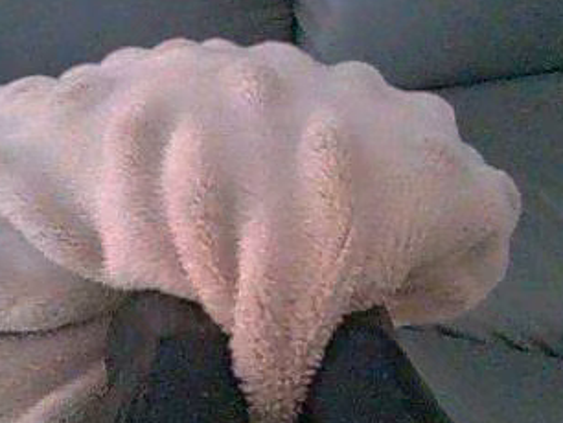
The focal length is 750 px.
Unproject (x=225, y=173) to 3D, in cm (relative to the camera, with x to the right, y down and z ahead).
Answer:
(-0.7, -0.4, 8.6)

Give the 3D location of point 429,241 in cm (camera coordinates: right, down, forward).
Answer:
(1.7, 0.4, 9.0)

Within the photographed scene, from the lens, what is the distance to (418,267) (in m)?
0.09

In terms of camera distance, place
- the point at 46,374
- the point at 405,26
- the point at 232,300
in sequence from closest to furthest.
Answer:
the point at 232,300
the point at 46,374
the point at 405,26

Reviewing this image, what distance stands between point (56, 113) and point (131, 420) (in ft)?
0.20

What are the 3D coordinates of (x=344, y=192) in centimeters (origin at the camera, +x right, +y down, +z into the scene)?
(0.7, -0.2, 8.3)

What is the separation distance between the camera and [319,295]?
76 millimetres

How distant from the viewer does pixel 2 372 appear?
99 millimetres

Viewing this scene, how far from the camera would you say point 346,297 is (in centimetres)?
7.8

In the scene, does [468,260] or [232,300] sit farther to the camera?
[468,260]

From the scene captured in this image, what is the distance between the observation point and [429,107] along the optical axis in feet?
0.41

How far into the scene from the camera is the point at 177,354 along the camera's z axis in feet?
0.23

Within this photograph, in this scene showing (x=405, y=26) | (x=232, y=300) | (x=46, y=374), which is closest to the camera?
(x=232, y=300)

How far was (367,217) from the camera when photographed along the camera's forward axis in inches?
3.28

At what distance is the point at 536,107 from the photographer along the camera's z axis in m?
0.62

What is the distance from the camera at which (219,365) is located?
0.07m

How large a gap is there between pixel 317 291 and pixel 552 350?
39.3 centimetres

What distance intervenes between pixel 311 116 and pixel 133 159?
2.4cm

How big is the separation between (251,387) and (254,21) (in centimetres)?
59.2

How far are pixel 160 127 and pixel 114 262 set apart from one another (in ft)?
0.06

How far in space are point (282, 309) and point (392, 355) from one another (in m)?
0.01

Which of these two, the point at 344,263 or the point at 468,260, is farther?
the point at 468,260
